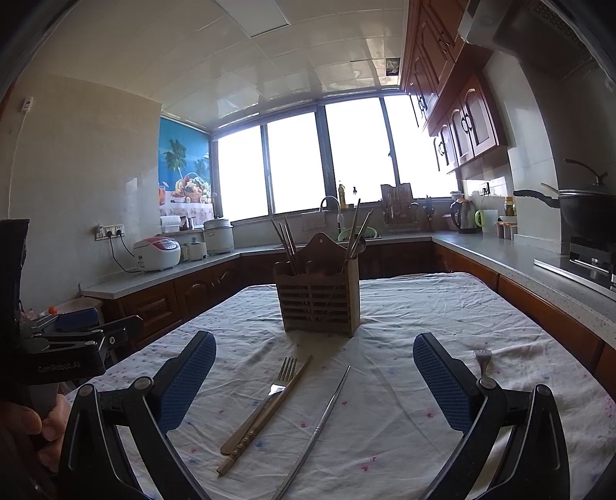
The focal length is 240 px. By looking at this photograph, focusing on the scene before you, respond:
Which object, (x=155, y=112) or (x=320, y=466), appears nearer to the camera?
(x=320, y=466)

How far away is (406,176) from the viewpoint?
2.066 metres

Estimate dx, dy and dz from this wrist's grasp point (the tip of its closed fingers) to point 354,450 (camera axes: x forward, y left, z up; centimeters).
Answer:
(4.0, -3.7, -13.7)

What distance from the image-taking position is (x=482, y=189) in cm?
147.4

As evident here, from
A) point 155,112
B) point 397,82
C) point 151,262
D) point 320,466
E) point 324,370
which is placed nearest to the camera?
point 320,466

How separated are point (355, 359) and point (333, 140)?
7.696 ft

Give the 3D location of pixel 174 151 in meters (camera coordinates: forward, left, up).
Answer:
(1.887, 1.384, 1.127)

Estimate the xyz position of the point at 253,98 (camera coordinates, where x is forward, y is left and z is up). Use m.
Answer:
(1.920, 0.601, 1.682)

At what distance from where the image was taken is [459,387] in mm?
63

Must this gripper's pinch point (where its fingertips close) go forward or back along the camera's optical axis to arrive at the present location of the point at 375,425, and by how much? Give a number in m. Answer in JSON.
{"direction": "forward", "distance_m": 0.067}

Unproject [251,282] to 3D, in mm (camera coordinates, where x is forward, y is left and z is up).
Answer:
(1837, 485, -142)

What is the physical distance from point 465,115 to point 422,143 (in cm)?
105.9

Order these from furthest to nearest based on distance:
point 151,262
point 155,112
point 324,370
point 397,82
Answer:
point 397,82, point 155,112, point 151,262, point 324,370

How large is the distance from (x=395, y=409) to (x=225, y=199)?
9.271ft

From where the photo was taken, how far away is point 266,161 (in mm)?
2402

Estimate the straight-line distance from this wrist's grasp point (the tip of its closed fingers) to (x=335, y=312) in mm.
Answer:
294

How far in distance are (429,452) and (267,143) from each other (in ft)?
9.090

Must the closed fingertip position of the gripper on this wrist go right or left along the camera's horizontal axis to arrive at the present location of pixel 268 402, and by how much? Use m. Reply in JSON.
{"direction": "left", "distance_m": 0.056}

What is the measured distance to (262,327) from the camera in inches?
19.14

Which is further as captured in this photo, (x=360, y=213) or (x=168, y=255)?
(x=360, y=213)

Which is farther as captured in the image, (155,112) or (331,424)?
(155,112)

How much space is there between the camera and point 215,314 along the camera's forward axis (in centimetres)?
59.8

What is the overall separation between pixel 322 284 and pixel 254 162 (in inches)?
96.55

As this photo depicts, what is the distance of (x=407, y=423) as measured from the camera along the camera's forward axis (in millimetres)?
189

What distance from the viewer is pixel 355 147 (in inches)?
84.91

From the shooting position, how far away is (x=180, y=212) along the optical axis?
79.94 inches

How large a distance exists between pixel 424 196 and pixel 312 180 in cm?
113.0
